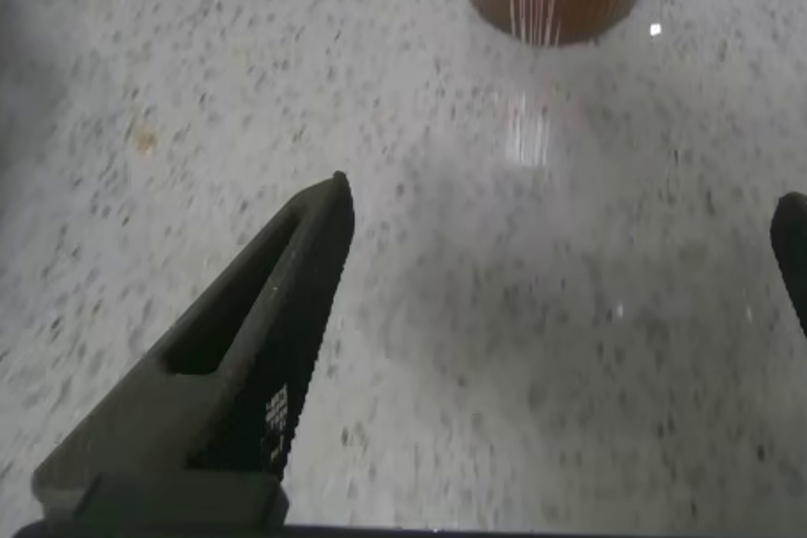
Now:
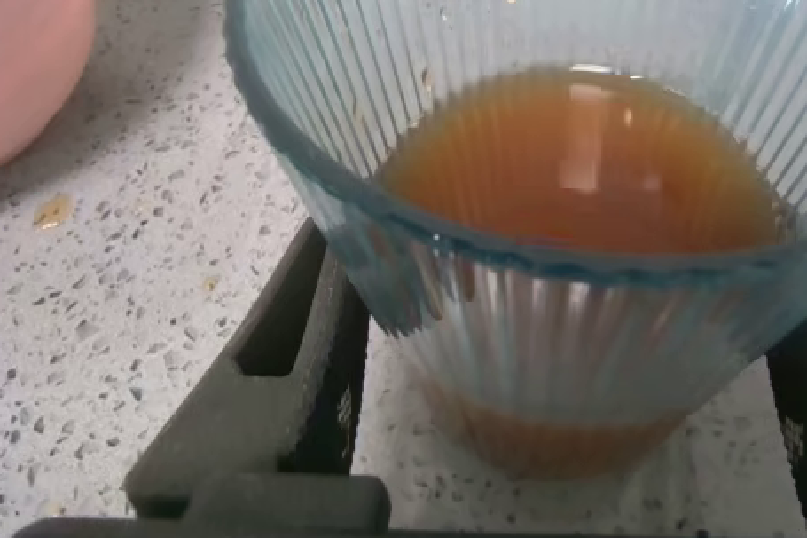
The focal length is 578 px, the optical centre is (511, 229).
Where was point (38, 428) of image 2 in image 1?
[221, 7]
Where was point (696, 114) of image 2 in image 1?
out of view
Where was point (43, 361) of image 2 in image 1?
out of view
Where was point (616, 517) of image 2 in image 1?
[596, 70]
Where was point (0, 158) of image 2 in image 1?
out of view
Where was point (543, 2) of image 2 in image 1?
out of view
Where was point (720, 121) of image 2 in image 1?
out of view
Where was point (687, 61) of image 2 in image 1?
out of view
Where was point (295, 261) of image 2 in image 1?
on the gripper
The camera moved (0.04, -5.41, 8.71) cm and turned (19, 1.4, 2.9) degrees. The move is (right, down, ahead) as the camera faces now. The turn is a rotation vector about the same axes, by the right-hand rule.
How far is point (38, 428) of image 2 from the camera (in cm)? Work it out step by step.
Match in image 1: (221, 7)
Lens distortion: too large to triangulate
Estimated depth: about 14.4 cm
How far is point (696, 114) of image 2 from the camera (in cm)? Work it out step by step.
Match in image 1: out of view, so can't triangulate
Estimated depth: about 12.6 cm
